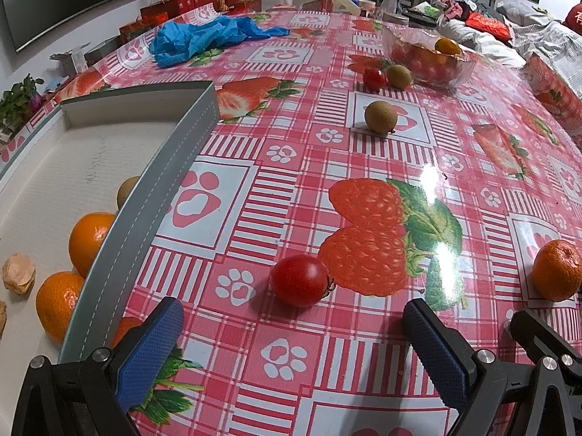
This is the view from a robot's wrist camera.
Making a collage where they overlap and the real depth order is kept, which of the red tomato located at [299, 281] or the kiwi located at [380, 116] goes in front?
the red tomato

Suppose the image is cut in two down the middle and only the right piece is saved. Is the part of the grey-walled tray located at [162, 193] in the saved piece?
no

